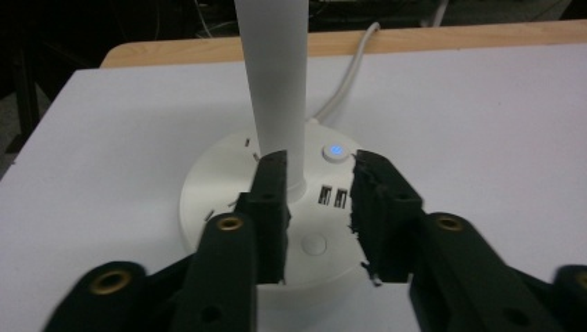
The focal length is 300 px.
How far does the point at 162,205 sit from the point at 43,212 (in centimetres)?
7.7

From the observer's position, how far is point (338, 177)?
17.3 cm

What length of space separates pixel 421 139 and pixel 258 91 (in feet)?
0.543

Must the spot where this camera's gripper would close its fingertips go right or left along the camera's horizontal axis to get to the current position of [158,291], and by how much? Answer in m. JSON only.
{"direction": "left", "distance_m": 0.038}

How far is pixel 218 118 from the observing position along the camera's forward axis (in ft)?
0.834

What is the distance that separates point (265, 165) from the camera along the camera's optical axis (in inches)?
3.84

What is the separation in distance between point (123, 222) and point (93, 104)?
0.139 m

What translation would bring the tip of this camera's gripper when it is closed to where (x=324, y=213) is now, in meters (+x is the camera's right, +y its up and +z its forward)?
(0.007, -0.017, 0.044)

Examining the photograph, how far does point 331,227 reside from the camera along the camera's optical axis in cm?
15.2

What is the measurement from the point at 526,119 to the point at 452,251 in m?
0.256

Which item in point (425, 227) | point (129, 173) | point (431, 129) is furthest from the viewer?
point (431, 129)

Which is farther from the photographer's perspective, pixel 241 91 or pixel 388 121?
pixel 241 91

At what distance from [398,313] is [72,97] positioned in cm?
31.4

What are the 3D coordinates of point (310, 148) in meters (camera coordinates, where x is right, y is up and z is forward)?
(0.011, 0.011, 0.188)

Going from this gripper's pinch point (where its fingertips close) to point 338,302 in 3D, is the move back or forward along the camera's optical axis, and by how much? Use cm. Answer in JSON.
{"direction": "forward", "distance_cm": 4.3}

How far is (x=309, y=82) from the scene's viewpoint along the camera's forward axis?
0.286 m

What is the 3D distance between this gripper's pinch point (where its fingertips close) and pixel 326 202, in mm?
51

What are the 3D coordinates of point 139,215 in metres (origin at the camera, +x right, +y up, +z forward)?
(-0.099, -0.031, 0.192)

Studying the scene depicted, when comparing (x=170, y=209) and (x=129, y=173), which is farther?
(x=129, y=173)

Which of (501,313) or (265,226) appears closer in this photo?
(501,313)

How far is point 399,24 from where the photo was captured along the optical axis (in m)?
1.620

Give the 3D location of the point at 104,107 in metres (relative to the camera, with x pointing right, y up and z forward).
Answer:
(-0.167, 0.052, 0.264)

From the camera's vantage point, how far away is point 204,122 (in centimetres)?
25.1

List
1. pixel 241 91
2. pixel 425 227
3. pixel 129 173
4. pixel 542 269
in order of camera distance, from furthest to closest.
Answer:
pixel 241 91 → pixel 129 173 → pixel 542 269 → pixel 425 227

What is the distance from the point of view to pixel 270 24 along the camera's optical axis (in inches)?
3.67

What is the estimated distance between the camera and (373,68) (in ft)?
0.996

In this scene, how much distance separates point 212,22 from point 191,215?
5.611 ft
